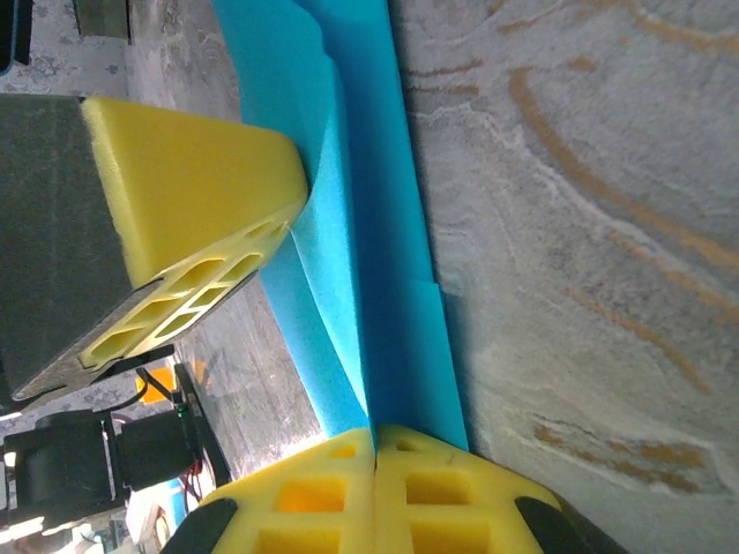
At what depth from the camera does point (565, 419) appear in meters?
0.062

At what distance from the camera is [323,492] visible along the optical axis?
7.2cm

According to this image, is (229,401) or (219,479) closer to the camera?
(229,401)

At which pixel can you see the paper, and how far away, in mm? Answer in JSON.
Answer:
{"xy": [387, 242], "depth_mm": 86}

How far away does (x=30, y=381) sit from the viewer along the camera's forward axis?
82 mm

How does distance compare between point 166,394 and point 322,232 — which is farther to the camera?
point 166,394

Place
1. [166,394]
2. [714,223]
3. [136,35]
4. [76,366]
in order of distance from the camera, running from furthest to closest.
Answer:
[166,394]
[136,35]
[76,366]
[714,223]

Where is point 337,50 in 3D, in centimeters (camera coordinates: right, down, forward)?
(-0.6, -4.4, 8.7)

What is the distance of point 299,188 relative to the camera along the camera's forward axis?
9.6 centimetres

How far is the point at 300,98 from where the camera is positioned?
0.318 ft

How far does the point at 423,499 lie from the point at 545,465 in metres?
0.020

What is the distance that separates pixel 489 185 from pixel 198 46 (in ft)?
0.645

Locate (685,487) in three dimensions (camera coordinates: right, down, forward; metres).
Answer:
(0.034, 0.023, 0.049)

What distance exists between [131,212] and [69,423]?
0.379 metres

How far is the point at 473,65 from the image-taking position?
0.215 ft

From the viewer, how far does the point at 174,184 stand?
8.2 centimetres

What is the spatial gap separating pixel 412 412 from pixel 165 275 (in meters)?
0.053

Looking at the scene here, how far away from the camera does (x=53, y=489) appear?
1.120 feet
